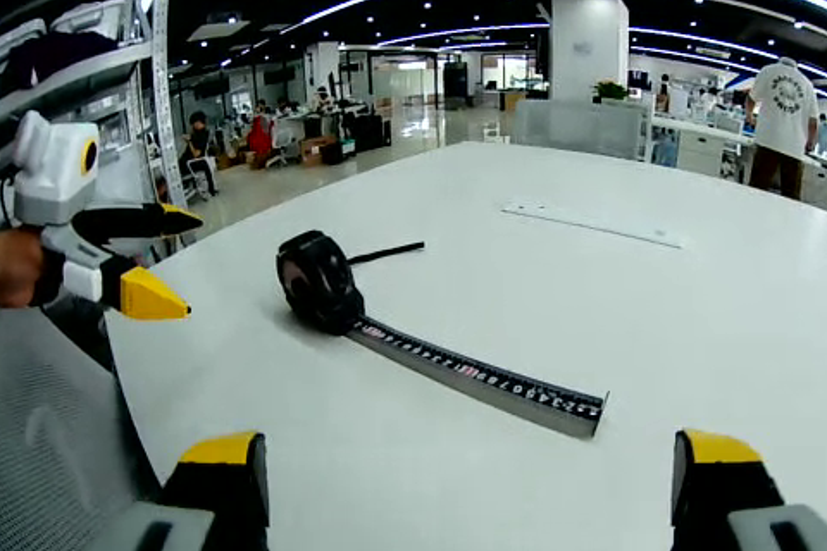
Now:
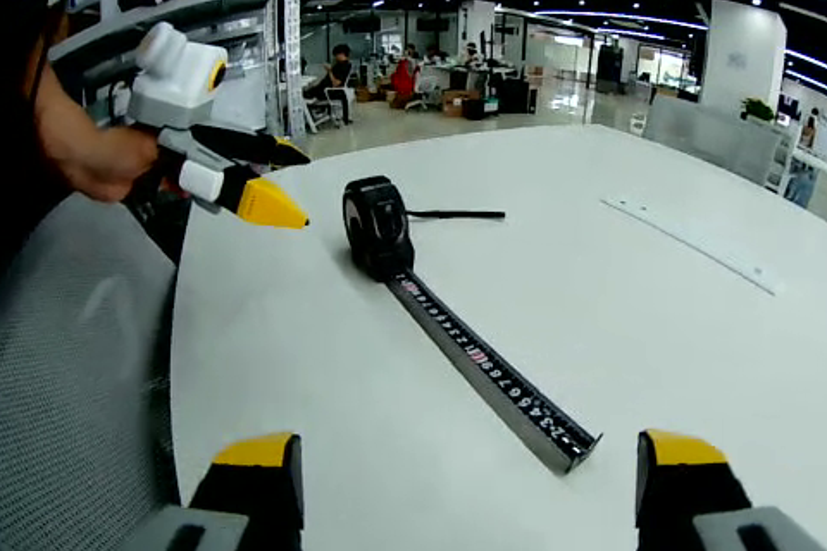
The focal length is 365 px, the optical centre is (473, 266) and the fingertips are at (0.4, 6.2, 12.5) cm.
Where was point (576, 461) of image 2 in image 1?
[598, 423]
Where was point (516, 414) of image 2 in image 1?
[526, 406]
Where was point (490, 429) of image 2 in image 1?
[500, 425]
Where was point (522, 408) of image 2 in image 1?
[532, 399]
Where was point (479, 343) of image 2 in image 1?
[464, 360]
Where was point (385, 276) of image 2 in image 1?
[343, 328]
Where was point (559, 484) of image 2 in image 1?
[583, 446]
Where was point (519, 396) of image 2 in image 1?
[523, 391]
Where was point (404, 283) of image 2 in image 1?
[364, 329]
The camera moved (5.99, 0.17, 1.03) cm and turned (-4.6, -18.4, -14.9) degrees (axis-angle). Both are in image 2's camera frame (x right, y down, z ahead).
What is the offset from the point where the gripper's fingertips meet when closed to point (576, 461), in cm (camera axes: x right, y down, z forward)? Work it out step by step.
In image 1: (598, 423)
Lens distortion: large, but it mostly cancels out here
With the camera's turn undone = (598, 423) rotated by (4.6, 18.4, 14.9) degrees = (690, 457)
Parallax in x = 690 - 576 = 114 px
Pixels from centre = 690 - 473 = 217 px
Depth = (focal length · move right - pixels from centre · move ahead) / parallax = (365 · 5.99 - 217 · 1.03) / 114 = (2186.35 - 223.51) / 114 = 1962.84 / 114 = 17.2 cm
Right of the camera ≈ 5.6 cm
Down from the camera ≈ 10.6 cm
Offset = (right, down, depth) - fingertips = (5.6, 10.6, 17.2) - (0.4, 6.2, 12.5) = (5.2, 4.4, 4.7) cm
Between the fingers? no
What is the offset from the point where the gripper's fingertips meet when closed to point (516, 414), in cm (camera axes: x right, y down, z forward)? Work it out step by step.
In image 1: (526, 406)
Lens distortion: small
With the camera's turn undone = (526, 406) rotated by (4.6, 18.4, 14.9) degrees = (613, 409)
Parallax in x = 613 - 516 = 97 px
Pixels from centre = 613 - 473 = 140 px
Depth = (focal length · move right - pixels from centre · move ahead) / parallax = (365 · 5.99 - 140 · 1.03) / 97 = (2186.35 - 144.2) / 97 = 2042.15 / 97 = 21.1 cm
Right of the camera ≈ 2.6 cm
Down from the camera ≈ 9.1 cm
Offset = (right, down, depth) - fingertips = (2.6, 9.1, 21.1) - (0.4, 6.2, 12.5) = (2.2, 2.9, 8.6) cm
Between the fingers? no
